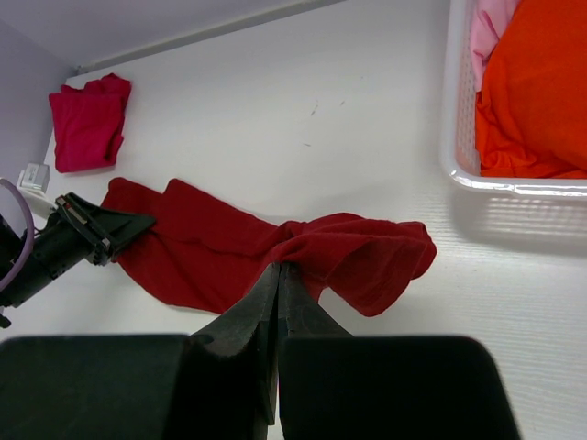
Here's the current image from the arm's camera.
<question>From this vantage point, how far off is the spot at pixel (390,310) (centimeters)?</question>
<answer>41.5 centimeters.</answer>
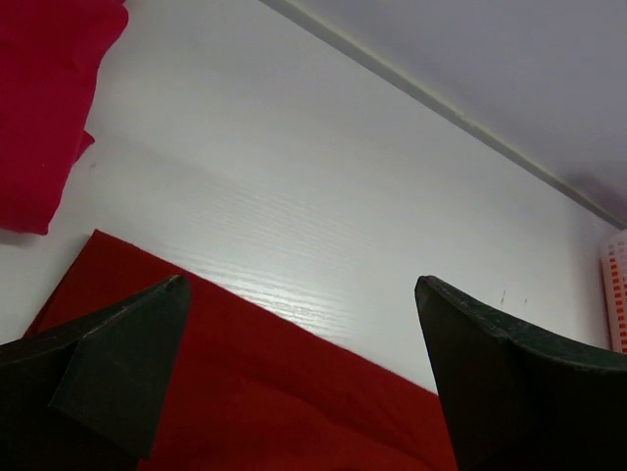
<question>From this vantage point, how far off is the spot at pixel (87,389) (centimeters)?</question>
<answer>8.4 centimeters.</answer>
